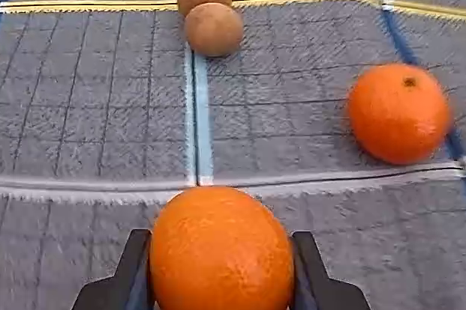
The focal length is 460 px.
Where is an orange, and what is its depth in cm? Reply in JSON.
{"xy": [220, 263], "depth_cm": 9.7}
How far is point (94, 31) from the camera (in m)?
0.21
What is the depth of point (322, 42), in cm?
20.9
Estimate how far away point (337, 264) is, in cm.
13.8
